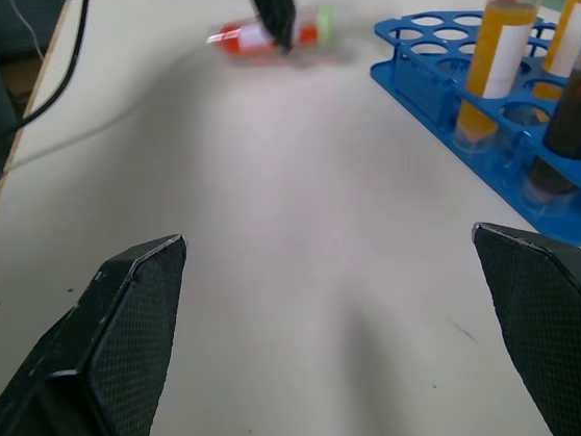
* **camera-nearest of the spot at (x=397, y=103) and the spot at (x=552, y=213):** The spot at (x=552, y=213).
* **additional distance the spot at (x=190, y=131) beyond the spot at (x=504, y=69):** 6.5 cm.
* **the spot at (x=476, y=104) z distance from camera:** 25.8 cm.
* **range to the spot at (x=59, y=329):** 6.1 cm.
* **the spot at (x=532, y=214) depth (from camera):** 23.2 cm.
